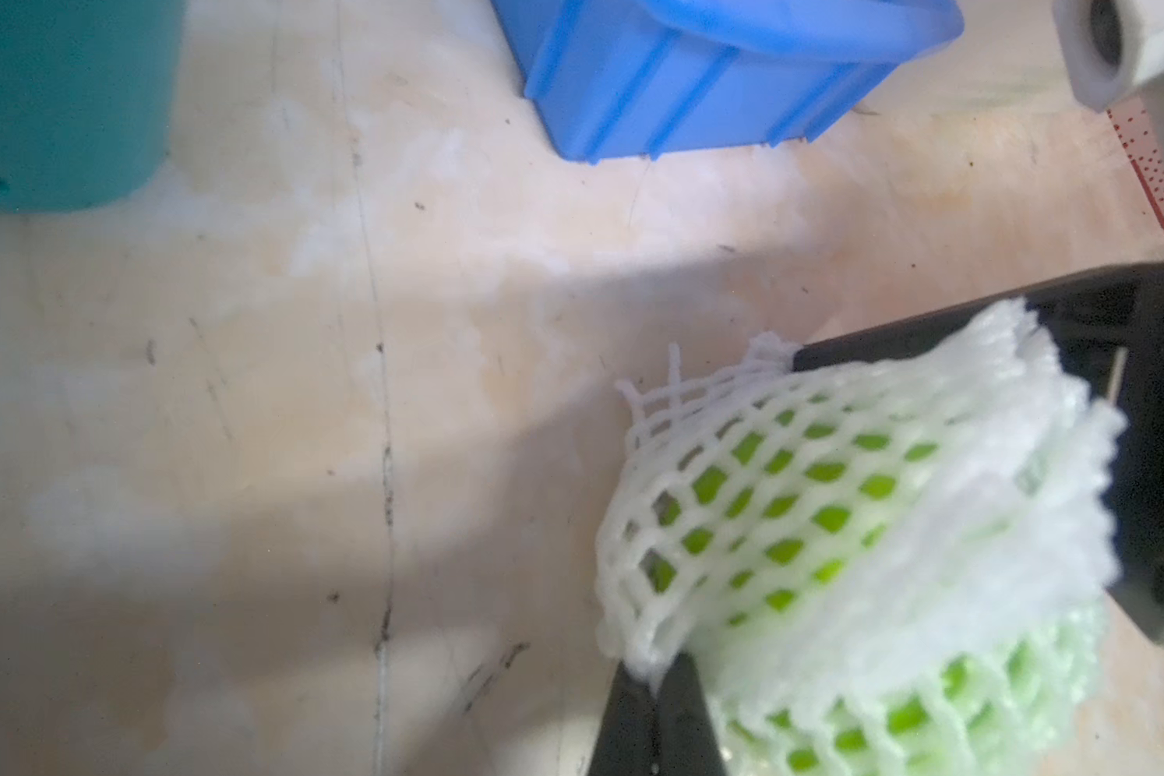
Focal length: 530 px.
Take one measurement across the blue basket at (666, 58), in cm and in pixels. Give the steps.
Physical size ≈ 12.4 cm
Edge pixels: (510, 44), (942, 44)
Apparent size = 942 − 510 = 432 px
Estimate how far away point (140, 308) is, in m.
0.092
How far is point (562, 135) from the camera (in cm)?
13.9
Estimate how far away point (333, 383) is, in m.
0.104
